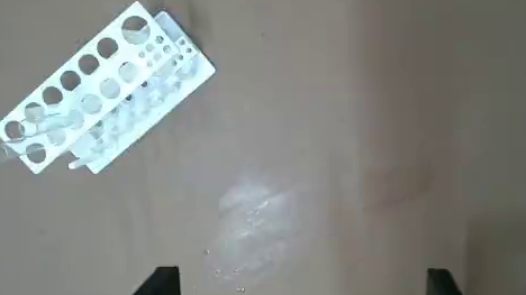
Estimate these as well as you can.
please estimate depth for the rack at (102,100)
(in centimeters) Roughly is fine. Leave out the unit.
48

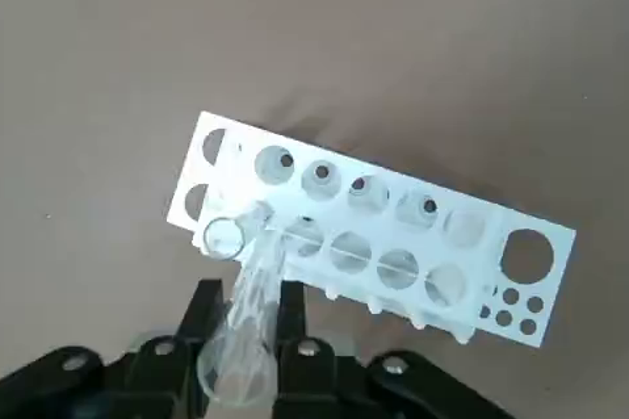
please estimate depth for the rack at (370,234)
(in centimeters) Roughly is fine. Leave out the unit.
29

